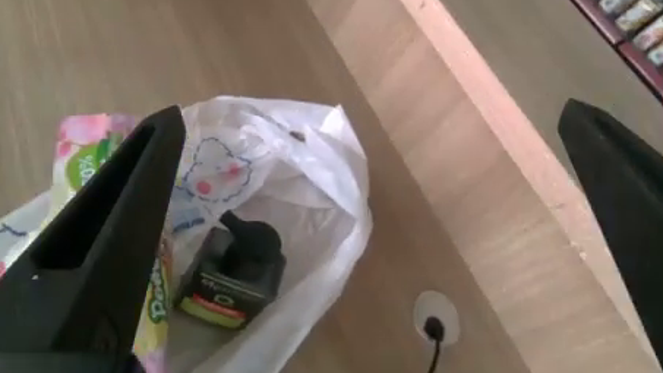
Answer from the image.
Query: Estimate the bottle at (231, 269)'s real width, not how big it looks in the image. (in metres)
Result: Best guess: 0.060 m.
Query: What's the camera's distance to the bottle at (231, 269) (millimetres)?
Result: About 322 mm.
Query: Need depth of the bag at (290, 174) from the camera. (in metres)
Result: Its depth is about 0.477 m.
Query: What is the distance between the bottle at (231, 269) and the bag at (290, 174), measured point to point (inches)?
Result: That's roughly 6.5 in.
